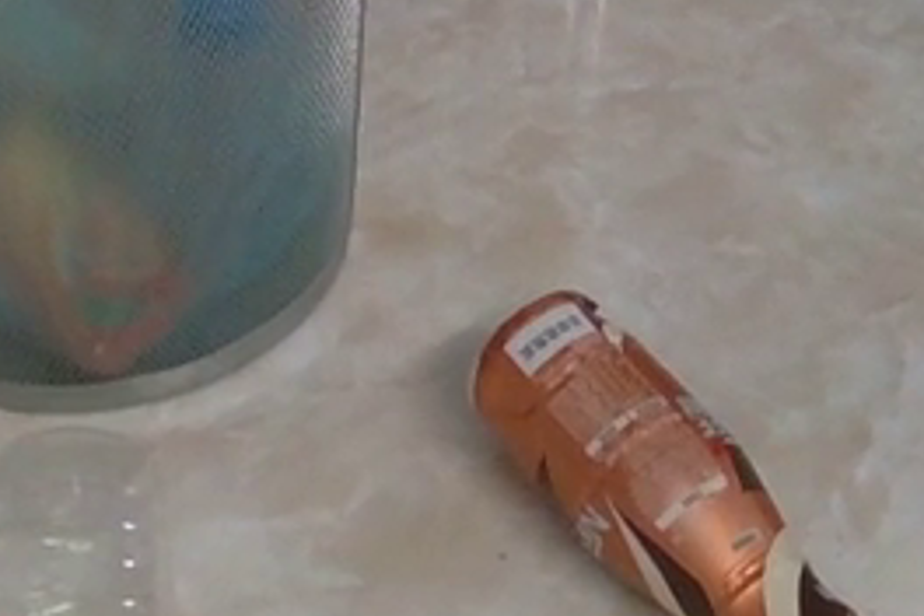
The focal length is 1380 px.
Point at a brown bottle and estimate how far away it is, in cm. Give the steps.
Location: (649, 498)
Opposite edges: (633, 589), (757, 475)
Span in the image = √((757 - 633)² + (589 - 475)²) = 168 px
Physical span ≈ 5.1 cm
Distance from the camera = focal length × physical span / span in the image = 1380 × 5.1 / 168 = 41.9 cm
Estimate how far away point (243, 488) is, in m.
0.48
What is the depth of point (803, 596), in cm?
39.5
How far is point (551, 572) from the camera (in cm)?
45.1
